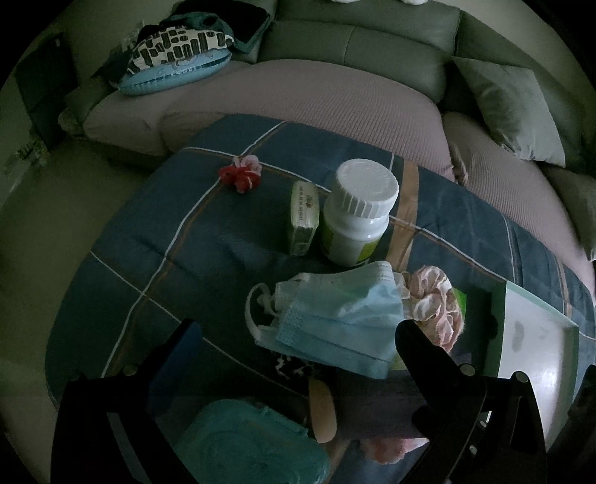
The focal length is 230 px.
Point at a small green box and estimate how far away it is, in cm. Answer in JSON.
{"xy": [304, 216], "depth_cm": 17.9}
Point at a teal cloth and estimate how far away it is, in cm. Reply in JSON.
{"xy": [257, 447], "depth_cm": 8.5}
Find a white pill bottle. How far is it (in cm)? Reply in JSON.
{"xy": [358, 212], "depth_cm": 15.5}
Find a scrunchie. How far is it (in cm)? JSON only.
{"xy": [432, 298], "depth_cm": 14.9}
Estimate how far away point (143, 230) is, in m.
0.226
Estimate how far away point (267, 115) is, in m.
0.383
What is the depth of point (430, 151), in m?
0.361
